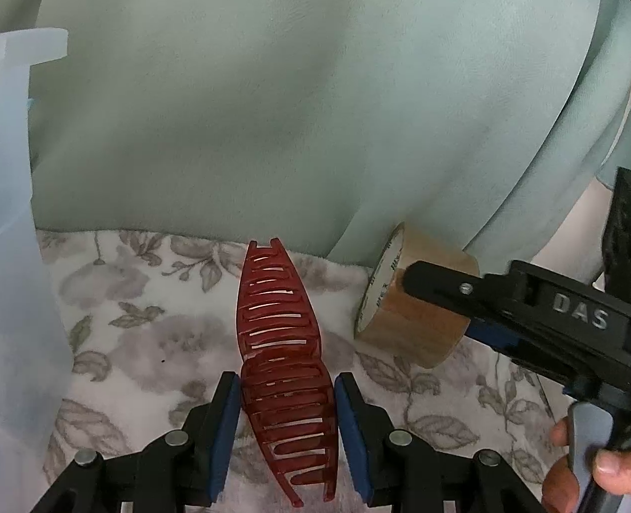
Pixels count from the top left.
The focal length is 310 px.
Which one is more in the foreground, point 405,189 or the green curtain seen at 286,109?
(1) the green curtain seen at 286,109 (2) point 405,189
(1)
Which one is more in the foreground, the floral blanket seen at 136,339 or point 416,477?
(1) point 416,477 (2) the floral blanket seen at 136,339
(1)
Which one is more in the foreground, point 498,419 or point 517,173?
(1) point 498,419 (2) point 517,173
(2)
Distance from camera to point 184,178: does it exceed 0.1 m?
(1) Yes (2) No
(1)
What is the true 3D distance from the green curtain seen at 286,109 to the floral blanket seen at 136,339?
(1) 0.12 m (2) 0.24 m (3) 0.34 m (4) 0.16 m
(4)
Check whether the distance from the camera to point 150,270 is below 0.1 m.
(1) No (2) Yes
(1)
